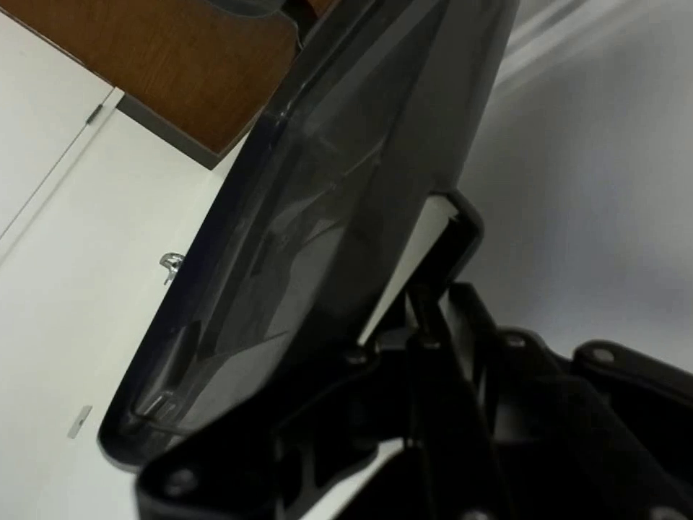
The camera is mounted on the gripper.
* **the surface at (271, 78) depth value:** 2518 mm
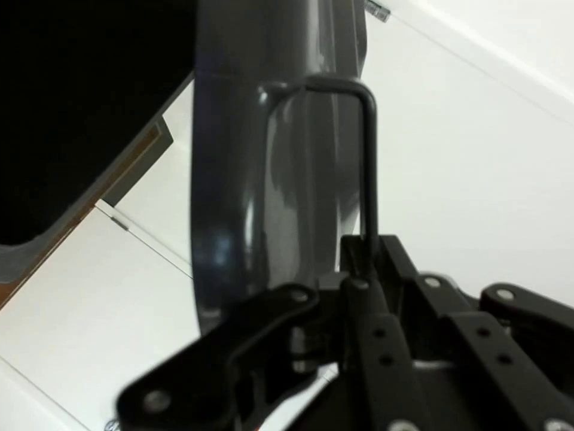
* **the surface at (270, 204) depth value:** 133 mm
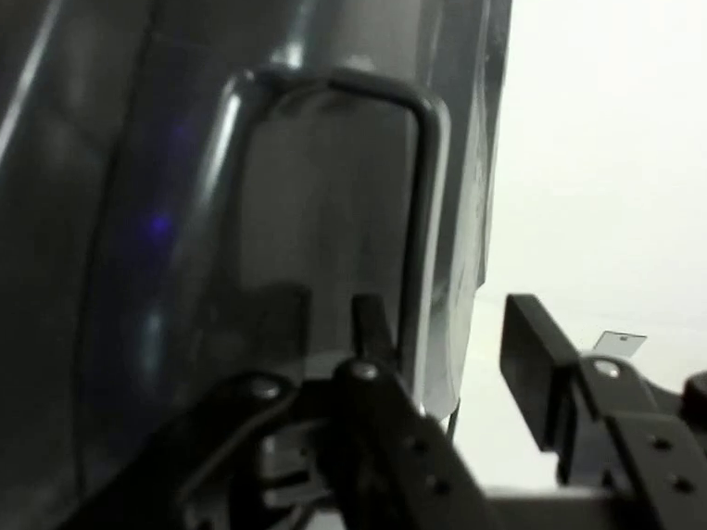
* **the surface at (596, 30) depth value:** 977 mm
